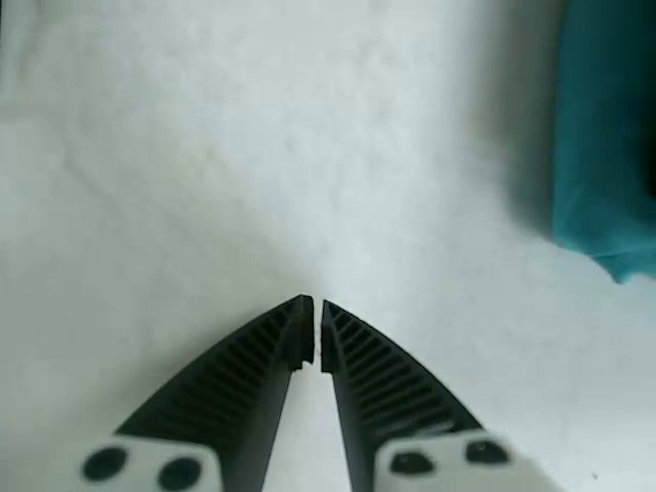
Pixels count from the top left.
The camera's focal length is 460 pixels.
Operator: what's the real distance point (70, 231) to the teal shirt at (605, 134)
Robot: Looks like 0.147 m.
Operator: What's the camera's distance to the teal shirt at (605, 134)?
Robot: That's 0.123 m.
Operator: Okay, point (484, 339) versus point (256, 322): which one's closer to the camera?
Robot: Point (256, 322), it seems.
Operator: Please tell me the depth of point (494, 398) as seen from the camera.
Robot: Approximately 0.138 m.
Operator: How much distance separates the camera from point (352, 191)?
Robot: Looks like 0.137 m.
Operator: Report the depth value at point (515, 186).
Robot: Approximately 0.143 m.
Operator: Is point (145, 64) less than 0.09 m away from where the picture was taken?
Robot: nope
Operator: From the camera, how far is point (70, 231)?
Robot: Point (70, 231) sits about 0.127 m away.
